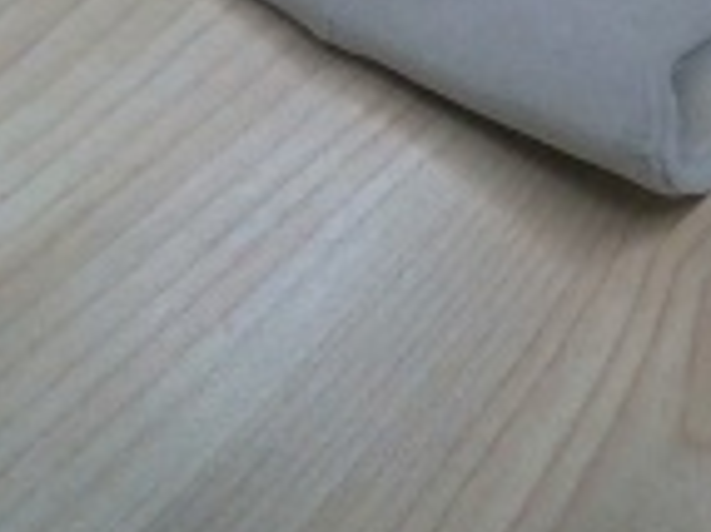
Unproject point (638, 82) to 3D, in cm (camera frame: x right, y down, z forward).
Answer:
(4.2, -2.7, 15.9)

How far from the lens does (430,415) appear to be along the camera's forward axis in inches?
5.24

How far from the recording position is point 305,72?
0.17 metres

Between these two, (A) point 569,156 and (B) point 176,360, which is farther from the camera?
(A) point 569,156

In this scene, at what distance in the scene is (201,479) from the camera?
12.6cm

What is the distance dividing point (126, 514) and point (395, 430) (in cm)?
3.3

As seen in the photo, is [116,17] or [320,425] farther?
[116,17]

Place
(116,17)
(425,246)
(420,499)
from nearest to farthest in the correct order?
(420,499)
(425,246)
(116,17)

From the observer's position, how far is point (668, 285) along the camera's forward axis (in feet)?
0.48

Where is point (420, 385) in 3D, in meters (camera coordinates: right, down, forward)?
(0.008, 0.014, 0.135)

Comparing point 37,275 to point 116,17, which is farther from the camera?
point 116,17

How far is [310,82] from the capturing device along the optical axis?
0.537ft

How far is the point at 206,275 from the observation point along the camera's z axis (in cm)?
14.2

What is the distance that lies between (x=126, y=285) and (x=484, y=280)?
0.05 m

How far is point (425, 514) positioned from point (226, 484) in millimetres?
23

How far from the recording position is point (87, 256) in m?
0.14

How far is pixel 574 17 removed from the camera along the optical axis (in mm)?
172

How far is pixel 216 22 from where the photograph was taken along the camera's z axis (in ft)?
0.56

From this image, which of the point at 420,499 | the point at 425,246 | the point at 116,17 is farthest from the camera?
the point at 116,17

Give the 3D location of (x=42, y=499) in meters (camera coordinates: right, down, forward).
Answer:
(-0.035, 0.026, 0.123)

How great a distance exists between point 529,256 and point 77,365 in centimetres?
6.1

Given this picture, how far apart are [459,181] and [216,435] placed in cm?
5.1
